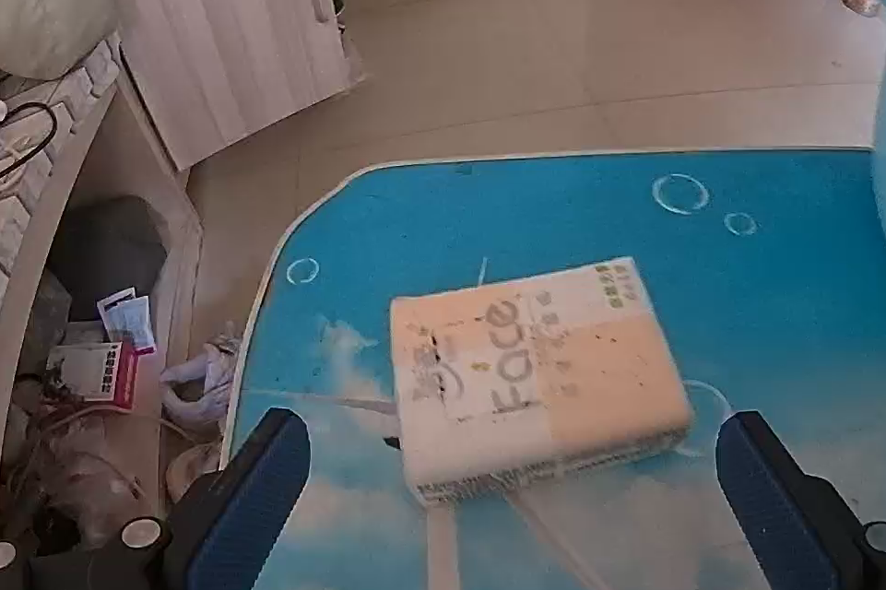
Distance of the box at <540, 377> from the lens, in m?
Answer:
about 0.119 m
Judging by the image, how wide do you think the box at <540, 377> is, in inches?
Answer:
about 2.4 in
